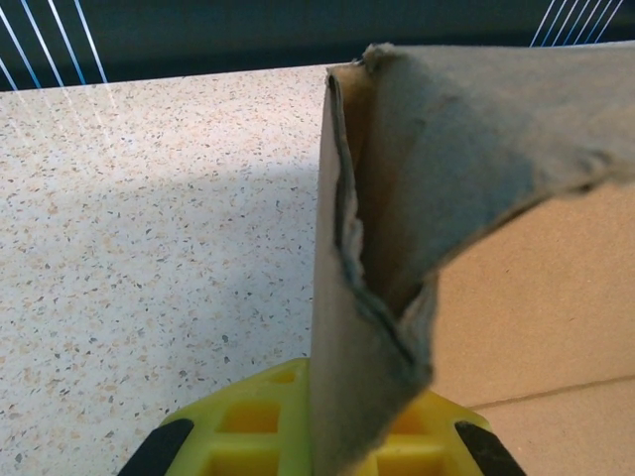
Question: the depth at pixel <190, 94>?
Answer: The camera sees pixel <190, 94> at a depth of 343mm.

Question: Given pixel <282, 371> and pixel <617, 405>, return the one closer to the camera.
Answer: Of the two, pixel <282, 371> and pixel <617, 405>, the one nearest the camera is pixel <282, 371>.

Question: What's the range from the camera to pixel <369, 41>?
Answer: Along the camera's viewing axis, pixel <369, 41> is 416mm out.

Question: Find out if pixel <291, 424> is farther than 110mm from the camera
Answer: nope

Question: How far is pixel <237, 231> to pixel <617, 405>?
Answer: The real-world distance between pixel <237, 231> and pixel <617, 405> is approximately 234mm.

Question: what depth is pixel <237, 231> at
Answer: The scene depth at pixel <237, 231> is 253mm.

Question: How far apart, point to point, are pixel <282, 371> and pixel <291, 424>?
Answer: The 3D distance between pixel <282, 371> and pixel <291, 424> comes to 20mm.

